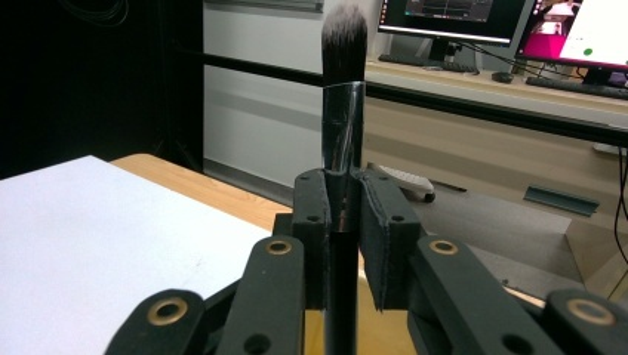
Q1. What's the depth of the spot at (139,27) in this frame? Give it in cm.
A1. 134.3 cm

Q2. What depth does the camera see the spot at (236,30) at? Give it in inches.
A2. 59.0 in

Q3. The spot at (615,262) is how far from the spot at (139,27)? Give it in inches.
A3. 81.5 in

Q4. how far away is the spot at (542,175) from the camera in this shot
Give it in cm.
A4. 113.7 cm

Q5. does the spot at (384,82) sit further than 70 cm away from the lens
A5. yep

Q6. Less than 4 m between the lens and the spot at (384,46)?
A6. yep

